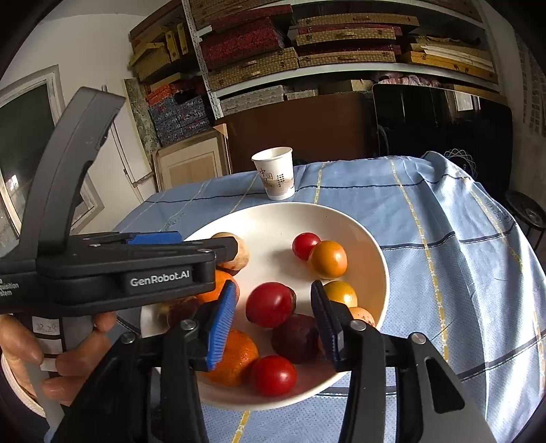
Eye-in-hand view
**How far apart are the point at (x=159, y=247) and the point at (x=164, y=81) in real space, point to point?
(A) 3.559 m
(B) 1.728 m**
B

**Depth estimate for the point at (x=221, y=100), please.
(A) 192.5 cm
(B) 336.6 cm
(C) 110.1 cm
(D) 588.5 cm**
C

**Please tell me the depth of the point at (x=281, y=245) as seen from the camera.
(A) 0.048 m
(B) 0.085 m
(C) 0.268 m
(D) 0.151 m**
C

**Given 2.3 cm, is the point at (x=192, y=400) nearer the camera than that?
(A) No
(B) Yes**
A

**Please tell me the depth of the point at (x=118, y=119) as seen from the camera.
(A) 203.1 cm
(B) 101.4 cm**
B

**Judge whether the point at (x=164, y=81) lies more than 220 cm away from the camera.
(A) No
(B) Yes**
A

